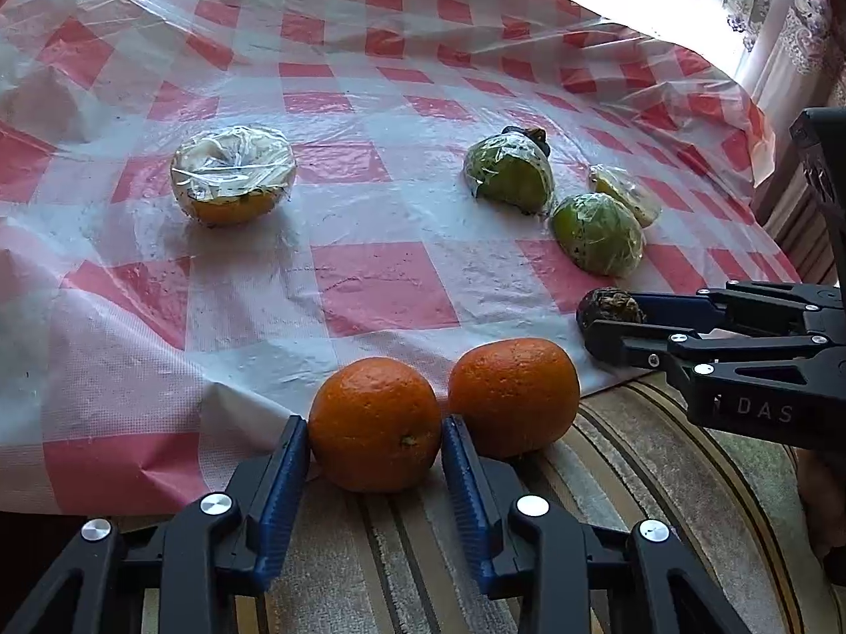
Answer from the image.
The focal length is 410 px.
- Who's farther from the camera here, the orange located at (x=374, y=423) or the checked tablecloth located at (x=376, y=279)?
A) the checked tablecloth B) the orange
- A)
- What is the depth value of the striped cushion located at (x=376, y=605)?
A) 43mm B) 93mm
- B)
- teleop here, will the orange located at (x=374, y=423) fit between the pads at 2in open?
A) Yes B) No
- A)
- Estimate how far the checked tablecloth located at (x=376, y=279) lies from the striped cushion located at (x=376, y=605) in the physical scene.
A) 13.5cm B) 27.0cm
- A)
